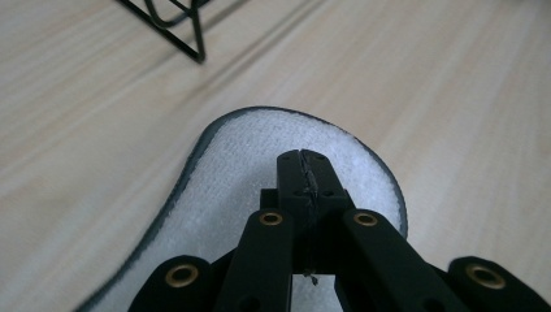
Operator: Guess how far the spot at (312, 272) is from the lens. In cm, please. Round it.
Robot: about 8 cm
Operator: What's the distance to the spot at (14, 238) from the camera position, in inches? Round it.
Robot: about 4 in
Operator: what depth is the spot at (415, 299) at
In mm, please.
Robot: about 47 mm
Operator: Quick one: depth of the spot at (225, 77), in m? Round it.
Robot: about 0.15 m
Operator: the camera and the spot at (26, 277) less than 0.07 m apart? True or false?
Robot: false
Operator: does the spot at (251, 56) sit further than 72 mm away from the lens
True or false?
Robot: true
